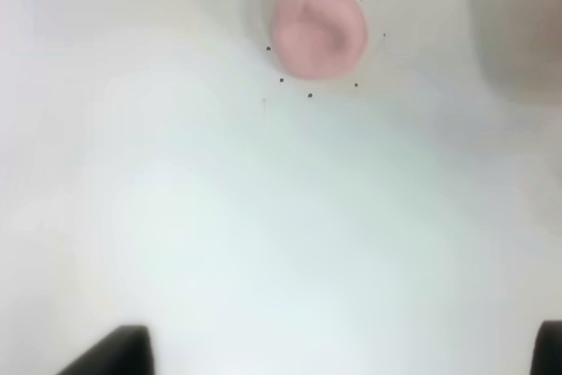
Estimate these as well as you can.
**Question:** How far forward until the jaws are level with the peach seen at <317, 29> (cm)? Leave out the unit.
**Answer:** 32

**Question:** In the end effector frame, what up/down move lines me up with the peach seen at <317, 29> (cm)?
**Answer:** 6 up

